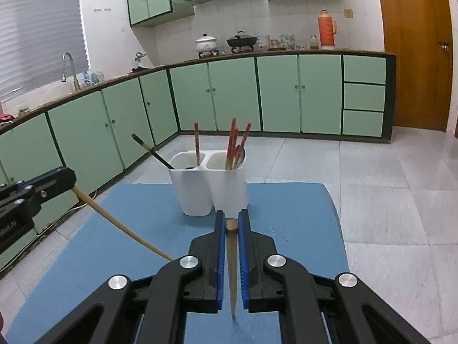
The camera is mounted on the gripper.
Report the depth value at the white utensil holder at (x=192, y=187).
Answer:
About 43.6 cm.
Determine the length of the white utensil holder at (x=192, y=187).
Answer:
About 13.6 cm.
